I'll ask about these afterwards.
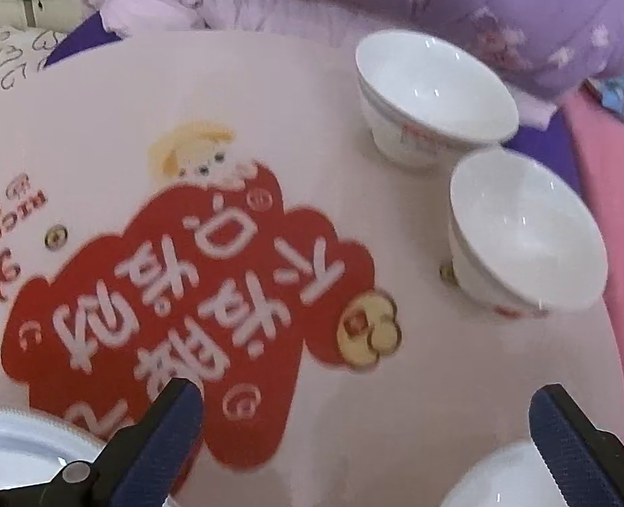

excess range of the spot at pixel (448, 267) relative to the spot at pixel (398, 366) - 0.05 meters.
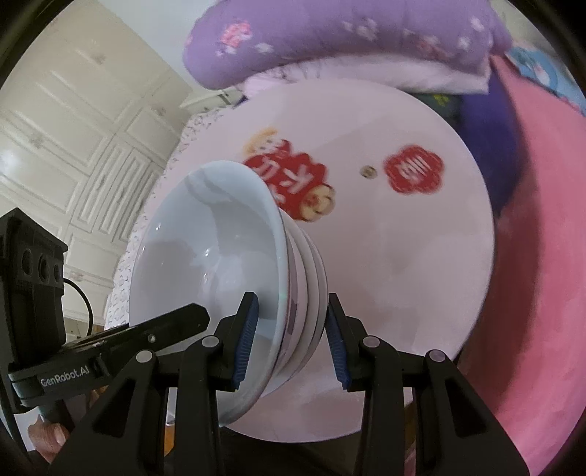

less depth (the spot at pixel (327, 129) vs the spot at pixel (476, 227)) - The spot at pixel (476, 227).
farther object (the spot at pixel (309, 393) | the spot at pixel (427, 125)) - The spot at pixel (427, 125).
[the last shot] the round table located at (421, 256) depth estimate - 0.19 meters.
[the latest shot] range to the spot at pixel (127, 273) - 1.20 meters.
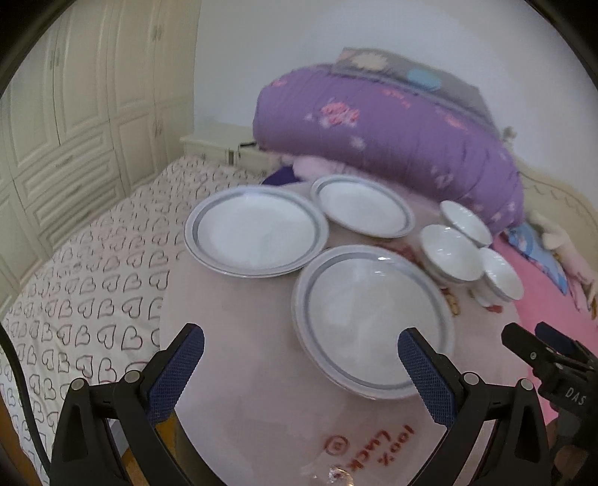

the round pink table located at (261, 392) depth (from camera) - 0.23 meters.
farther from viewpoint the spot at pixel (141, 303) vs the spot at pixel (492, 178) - The spot at pixel (141, 303).
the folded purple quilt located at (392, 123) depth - 0.49 meters.
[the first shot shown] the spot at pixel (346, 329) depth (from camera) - 0.29 meters.
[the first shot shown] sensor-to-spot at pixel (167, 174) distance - 0.33 meters.
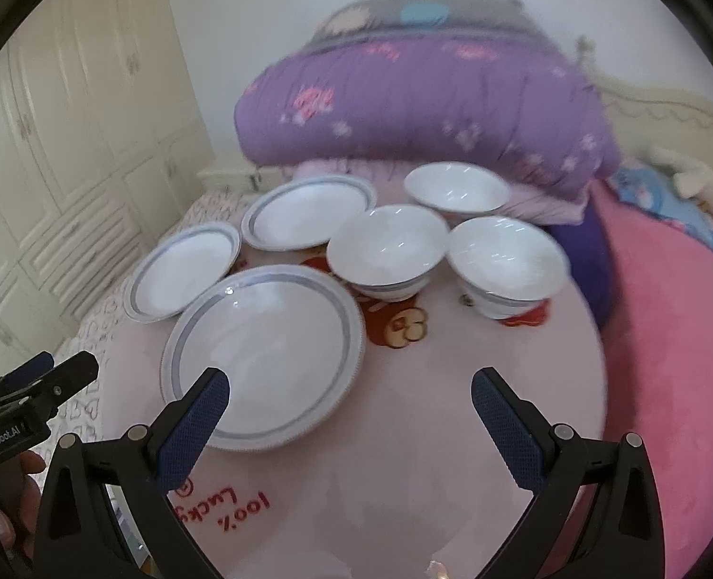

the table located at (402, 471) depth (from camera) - 0.18 meters.
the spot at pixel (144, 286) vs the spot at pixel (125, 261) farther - The spot at pixel (125, 261).
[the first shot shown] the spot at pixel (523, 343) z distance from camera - 0.30 meters.
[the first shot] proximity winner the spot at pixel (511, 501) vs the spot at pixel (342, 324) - The spot at pixel (511, 501).
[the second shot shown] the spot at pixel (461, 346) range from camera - 0.14 meters.
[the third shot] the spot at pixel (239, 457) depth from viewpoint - 0.17 meters.
